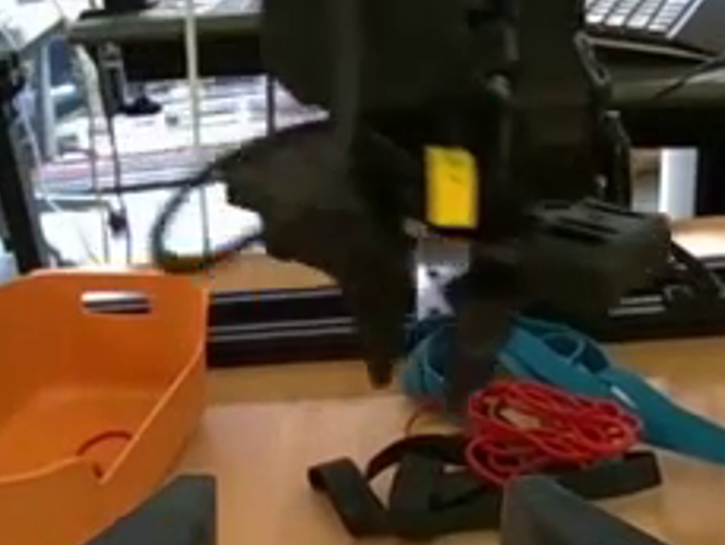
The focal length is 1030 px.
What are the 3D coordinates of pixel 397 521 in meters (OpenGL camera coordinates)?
(0.015, -0.115, -0.471)

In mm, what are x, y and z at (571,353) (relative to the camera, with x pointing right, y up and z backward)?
(115, -46, -581)

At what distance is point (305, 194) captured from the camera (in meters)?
0.374

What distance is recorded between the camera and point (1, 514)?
17.07 inches

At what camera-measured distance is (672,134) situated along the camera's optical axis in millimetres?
857

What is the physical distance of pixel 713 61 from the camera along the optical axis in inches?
35.01

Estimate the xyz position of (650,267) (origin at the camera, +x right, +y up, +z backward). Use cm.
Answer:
(10.4, 0.1, -38.6)

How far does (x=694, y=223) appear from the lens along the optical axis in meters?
0.763

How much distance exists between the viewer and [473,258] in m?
0.386

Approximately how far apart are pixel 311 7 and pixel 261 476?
0.288 m

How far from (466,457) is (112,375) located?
0.237 meters

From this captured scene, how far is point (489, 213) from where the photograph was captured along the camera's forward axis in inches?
14.98

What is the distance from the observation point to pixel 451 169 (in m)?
0.366

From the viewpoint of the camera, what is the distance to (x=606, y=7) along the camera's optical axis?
3.223 feet

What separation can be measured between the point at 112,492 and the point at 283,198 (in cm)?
17.5
